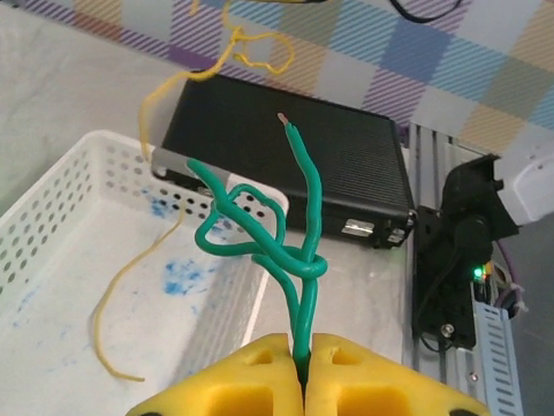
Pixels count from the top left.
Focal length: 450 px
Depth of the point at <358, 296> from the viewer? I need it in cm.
It's roughly 49.4 cm from the lens.
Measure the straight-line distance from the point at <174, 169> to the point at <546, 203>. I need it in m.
Approximately 0.359 m.
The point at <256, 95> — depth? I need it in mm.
593 mm, roughly.
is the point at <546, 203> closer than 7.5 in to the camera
no
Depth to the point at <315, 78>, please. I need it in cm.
Close to 76.1 cm.
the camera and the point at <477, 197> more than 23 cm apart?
yes
